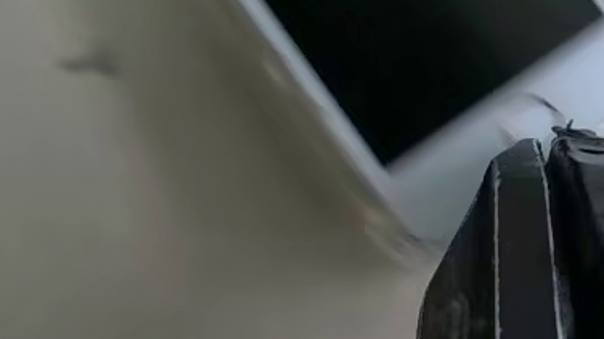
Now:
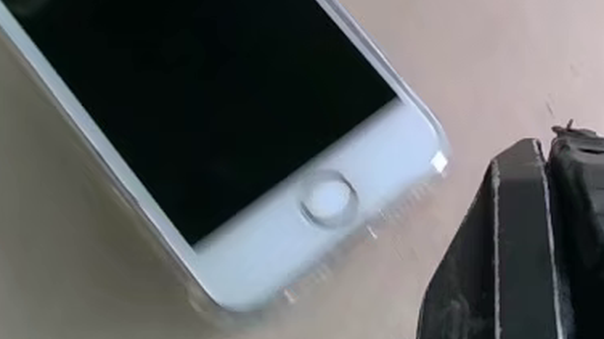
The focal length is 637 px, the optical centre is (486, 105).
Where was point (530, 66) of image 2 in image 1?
out of view
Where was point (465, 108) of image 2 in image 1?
out of view
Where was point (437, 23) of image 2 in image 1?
out of view
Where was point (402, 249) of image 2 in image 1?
out of view
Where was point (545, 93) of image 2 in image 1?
out of view
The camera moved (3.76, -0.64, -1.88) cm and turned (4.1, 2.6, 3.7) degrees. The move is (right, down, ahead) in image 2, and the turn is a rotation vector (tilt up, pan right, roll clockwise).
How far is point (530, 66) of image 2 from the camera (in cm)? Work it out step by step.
Same point in image 1: out of view, so can't triangulate
Depth by eye ~ 15.9 cm
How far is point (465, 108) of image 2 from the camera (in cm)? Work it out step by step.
Same point in image 1: out of view, so can't triangulate
Depth by eye ~ 15.0 cm
